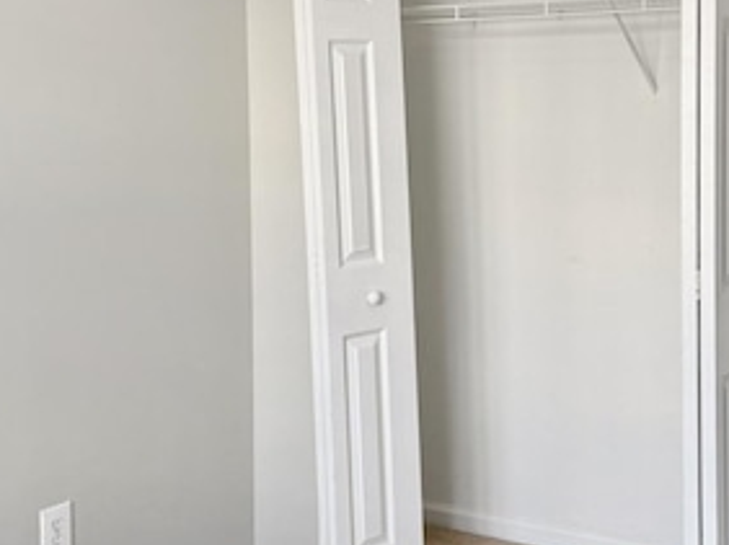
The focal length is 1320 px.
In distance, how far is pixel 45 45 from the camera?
10.1ft

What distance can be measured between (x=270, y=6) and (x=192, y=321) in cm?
86

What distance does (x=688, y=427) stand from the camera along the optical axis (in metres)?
2.61

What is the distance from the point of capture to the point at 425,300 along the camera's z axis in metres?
4.26

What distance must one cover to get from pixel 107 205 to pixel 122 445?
587 millimetres

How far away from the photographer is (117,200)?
327 centimetres

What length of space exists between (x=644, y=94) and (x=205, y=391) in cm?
147

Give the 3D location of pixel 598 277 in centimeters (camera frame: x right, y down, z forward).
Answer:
(69, 1, 387)

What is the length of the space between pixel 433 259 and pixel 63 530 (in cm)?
155

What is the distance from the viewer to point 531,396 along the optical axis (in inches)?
160

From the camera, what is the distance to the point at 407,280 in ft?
11.6

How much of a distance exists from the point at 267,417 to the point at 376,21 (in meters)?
1.11

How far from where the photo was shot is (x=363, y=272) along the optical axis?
340 centimetres

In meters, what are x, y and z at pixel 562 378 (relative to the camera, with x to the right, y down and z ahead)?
(0.60, 0.32, 3.98)

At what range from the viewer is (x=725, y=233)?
260 centimetres

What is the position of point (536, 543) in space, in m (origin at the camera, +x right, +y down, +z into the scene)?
(0.54, 0.85, 4.05)

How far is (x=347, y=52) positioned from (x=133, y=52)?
516mm

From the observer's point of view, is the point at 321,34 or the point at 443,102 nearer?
the point at 321,34

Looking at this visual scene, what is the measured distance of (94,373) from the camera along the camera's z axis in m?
3.22

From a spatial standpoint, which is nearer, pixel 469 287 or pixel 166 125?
pixel 166 125
